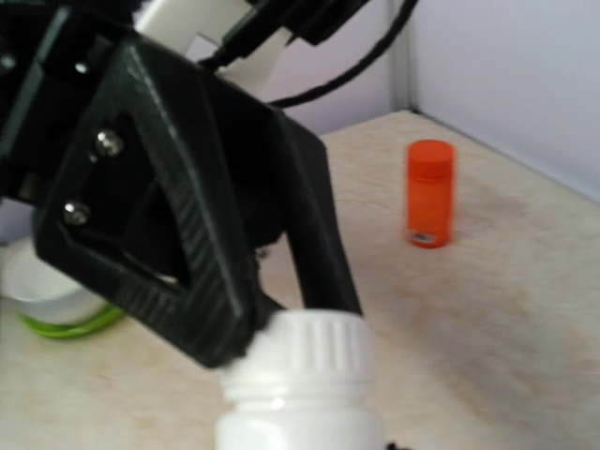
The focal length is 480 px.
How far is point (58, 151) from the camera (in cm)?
12.9
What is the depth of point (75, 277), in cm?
11.3
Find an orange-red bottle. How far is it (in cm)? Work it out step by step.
Location: (430, 192)
Endpoints: (430, 139), (430, 247)
Span in the image = 247 - 139 = 108 px
Actual span ≈ 11.6 cm
Distance from the camera = focal length × actual span / span in the image = 480 × 11.6 / 108 = 51.6 cm
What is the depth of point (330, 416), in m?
0.076
